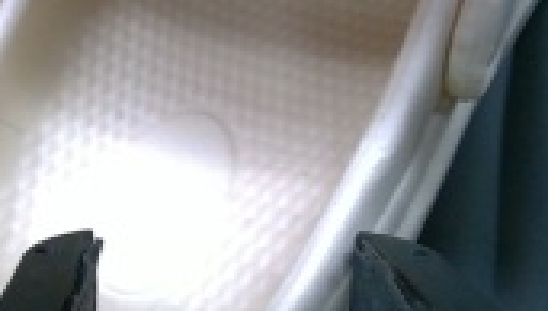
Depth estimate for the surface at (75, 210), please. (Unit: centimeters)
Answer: about 14.3 centimetres
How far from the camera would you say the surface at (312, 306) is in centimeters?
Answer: about 9.7 centimetres
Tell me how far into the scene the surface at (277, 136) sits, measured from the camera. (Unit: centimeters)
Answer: about 14.8 centimetres
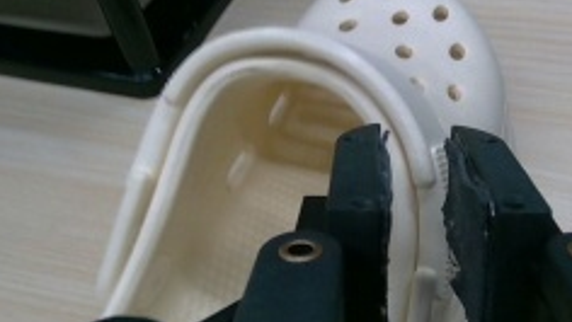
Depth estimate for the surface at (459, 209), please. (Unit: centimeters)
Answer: about 9.0 centimetres
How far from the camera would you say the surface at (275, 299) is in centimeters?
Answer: about 6.3 centimetres
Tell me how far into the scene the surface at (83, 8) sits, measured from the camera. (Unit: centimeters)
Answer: about 34.3 centimetres
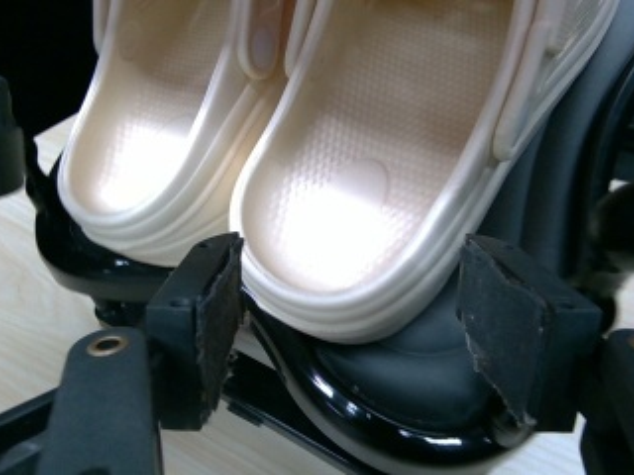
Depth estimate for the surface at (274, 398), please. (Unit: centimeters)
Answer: about 26.0 centimetres
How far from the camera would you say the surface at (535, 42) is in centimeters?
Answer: about 13.2 centimetres
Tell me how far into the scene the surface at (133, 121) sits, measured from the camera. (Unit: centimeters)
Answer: about 21.1 centimetres
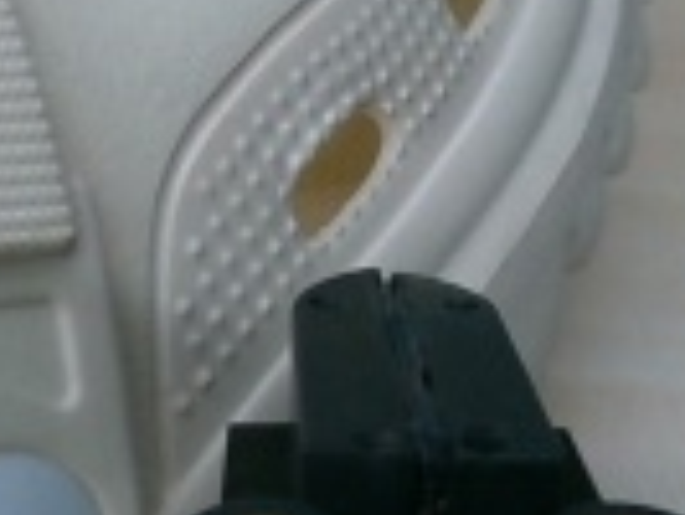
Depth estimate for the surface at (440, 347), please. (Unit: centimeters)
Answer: about 9.5 centimetres
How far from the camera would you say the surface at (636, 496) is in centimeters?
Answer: about 18.1 centimetres
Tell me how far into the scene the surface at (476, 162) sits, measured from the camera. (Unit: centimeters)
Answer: about 14.5 centimetres
